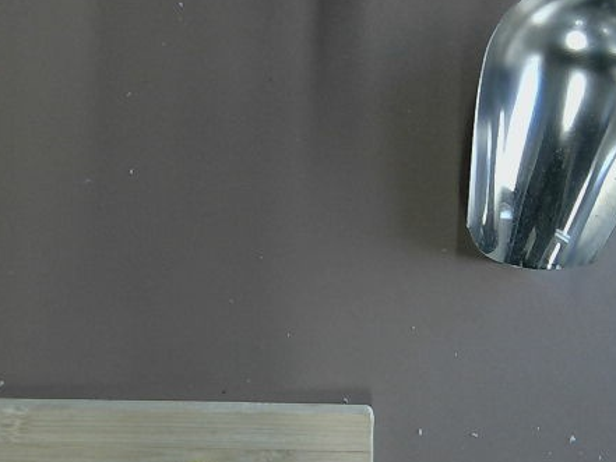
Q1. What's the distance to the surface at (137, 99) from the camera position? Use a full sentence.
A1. Along the camera's viewing axis, the surface at (137, 99) is 355 mm out.

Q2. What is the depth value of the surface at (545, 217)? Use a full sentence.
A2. The depth of the surface at (545, 217) is 326 mm.

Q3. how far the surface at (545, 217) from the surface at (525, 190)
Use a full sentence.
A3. Measured point to point, the surface at (545, 217) and the surface at (525, 190) are 17 mm apart.

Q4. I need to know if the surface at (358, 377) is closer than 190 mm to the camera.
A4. No

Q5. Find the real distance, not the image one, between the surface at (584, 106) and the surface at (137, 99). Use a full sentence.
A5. Taking depth into account, the surface at (584, 106) and the surface at (137, 99) are 234 mm apart.

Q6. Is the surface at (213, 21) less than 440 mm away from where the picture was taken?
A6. Yes

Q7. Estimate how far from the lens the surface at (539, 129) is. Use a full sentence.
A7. The surface at (539, 129) has a depth from the camera of 323 mm.

